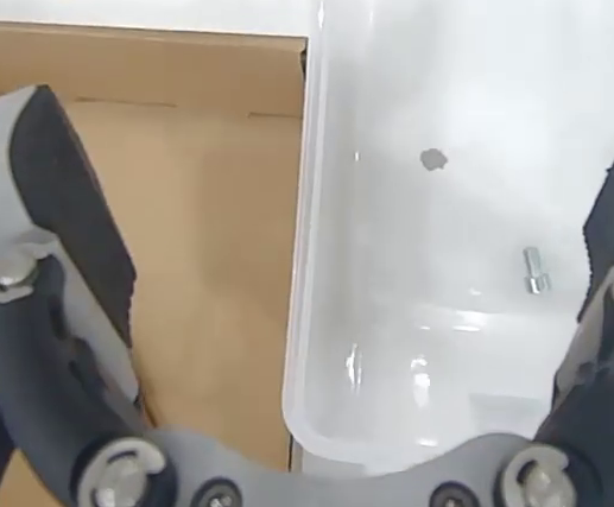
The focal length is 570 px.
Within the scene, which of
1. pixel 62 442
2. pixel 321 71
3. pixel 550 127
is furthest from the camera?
pixel 550 127

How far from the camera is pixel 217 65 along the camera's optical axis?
228 millimetres

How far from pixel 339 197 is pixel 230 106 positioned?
0.239 ft

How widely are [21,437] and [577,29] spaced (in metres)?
0.288

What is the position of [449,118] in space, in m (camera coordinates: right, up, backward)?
(0.073, 0.067, -0.283)

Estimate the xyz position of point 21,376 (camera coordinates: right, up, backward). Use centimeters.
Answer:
(-3.8, -1.6, -8.0)

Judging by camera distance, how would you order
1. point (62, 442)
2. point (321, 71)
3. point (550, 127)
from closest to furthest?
point (62, 442)
point (321, 71)
point (550, 127)

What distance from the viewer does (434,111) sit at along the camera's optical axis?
0.283 metres

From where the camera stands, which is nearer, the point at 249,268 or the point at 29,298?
the point at 29,298

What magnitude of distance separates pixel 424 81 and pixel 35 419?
9.74 inches

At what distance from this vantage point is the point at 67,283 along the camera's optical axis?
90mm

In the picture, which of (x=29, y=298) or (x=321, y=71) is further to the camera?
(x=321, y=71)

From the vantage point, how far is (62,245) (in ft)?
0.310

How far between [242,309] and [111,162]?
10.7 centimetres

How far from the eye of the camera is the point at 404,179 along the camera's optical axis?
29.3cm

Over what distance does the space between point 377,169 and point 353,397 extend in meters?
0.121

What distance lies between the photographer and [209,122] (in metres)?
0.296

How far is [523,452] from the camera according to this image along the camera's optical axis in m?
0.068

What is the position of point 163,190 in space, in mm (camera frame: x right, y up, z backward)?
(-77, 33, -307)

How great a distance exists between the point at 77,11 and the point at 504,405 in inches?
12.19

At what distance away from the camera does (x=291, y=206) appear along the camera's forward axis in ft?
0.989

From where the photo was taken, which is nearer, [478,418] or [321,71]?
[321,71]

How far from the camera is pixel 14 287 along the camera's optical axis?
8.6 cm
